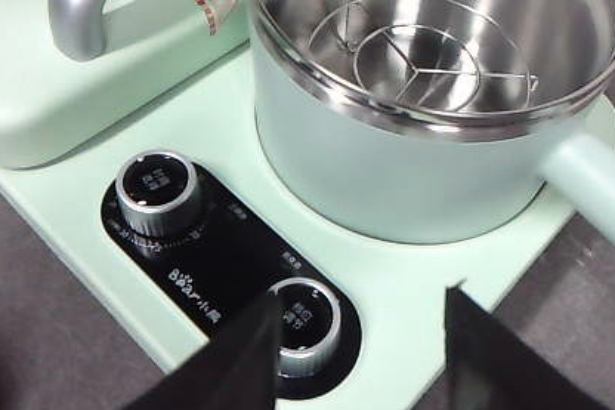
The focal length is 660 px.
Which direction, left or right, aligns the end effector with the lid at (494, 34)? Pretty sure it's right.
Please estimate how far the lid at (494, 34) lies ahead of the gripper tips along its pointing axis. 0.214 metres in the pointing direction.
